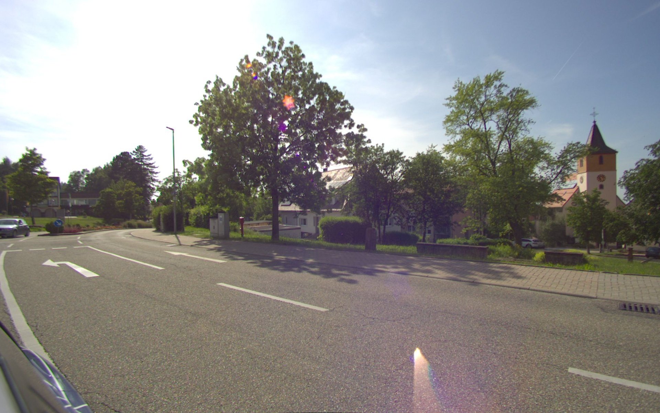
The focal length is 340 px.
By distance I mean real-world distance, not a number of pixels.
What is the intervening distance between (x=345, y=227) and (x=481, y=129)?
63.5ft

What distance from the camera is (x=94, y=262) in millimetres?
10595

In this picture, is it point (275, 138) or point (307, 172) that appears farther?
point (275, 138)

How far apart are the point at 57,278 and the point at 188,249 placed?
7.08 m

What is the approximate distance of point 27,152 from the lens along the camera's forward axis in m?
45.0

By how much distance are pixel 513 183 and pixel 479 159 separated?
5586mm

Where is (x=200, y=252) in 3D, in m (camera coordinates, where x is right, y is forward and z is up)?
(-4.83, 13.37, -1.78)

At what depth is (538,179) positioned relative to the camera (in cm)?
3134

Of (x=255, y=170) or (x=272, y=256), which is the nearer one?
(x=272, y=256)

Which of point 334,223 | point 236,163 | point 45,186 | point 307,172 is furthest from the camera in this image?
point 45,186

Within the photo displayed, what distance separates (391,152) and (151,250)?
19.4 m

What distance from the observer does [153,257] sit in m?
11.8

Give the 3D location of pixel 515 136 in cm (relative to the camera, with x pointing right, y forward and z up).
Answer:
(1794, 3222, 629)

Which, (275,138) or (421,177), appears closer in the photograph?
(275,138)

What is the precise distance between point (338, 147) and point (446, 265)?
13.4m

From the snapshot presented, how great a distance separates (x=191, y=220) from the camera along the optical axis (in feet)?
148

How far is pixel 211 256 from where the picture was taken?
12317mm

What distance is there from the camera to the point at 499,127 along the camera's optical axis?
109ft

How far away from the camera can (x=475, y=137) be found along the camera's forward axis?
31064 mm

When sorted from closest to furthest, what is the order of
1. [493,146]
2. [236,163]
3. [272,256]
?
[272,256]
[236,163]
[493,146]

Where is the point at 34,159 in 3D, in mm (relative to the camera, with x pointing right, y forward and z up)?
(-37671, 44547, 5784)

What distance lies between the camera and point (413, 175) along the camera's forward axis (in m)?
27.2

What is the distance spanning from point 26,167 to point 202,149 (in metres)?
38.9
